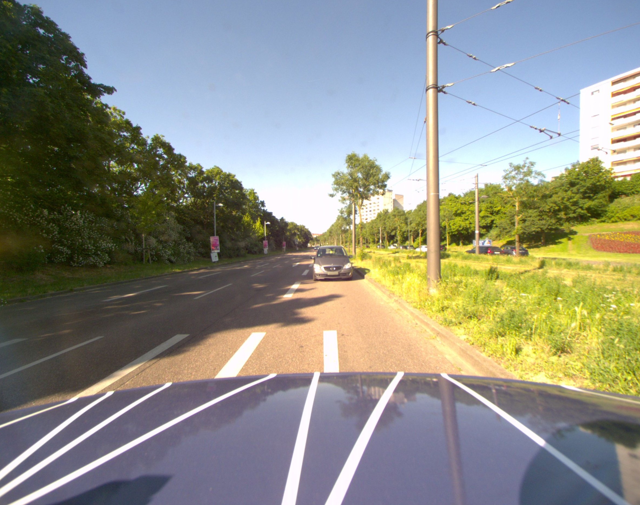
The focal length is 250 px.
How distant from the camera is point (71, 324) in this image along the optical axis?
5.93 meters

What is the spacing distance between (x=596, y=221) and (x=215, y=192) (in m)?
52.1

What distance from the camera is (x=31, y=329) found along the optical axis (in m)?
5.59

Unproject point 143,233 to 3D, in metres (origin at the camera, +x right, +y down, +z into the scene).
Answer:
(-14.91, -1.57, 20.65)

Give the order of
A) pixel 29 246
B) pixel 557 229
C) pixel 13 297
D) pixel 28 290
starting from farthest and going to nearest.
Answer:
pixel 557 229 → pixel 29 246 → pixel 28 290 → pixel 13 297

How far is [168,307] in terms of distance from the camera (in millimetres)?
7370

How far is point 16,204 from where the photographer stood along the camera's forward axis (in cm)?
1310

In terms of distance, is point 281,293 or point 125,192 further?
point 125,192

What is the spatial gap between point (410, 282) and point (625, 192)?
5048 cm

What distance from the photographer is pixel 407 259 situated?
2287cm

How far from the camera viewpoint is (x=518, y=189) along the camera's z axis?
18.3 m

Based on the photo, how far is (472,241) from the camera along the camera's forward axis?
1997 inches

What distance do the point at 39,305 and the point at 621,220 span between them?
188 ft

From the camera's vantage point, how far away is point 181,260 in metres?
21.7

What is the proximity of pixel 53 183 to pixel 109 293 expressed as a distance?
16.0 feet

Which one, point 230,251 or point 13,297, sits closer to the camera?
point 13,297

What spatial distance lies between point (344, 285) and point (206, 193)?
78.5ft

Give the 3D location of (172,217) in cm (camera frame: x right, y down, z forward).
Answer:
(-1382, -322, 2285)

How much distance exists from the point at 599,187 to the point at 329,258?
4550 cm

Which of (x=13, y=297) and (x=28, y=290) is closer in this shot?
(x=13, y=297)

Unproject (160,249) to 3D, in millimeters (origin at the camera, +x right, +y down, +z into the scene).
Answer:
(-14123, -267, 21618)

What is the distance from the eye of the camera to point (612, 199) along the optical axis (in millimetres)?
37058

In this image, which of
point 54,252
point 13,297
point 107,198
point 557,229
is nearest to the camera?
point 13,297
